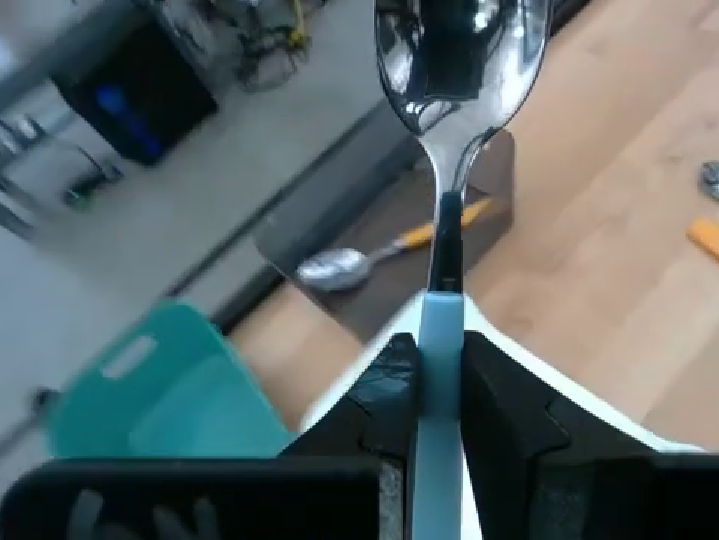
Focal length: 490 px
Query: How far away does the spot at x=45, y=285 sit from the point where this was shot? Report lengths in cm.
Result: 206.5cm
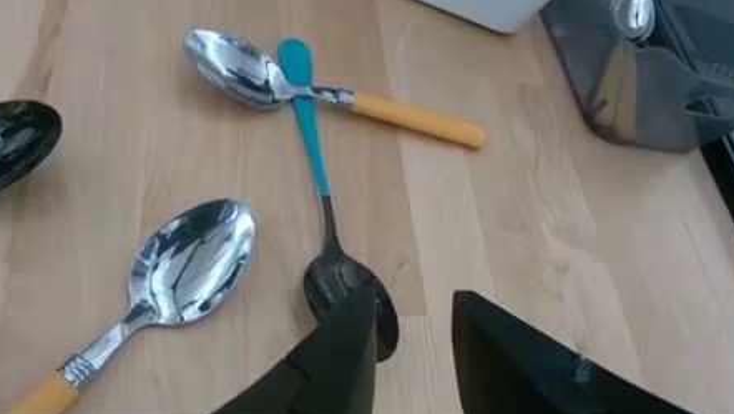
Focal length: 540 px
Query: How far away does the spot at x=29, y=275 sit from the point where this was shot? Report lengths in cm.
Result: 21.0cm
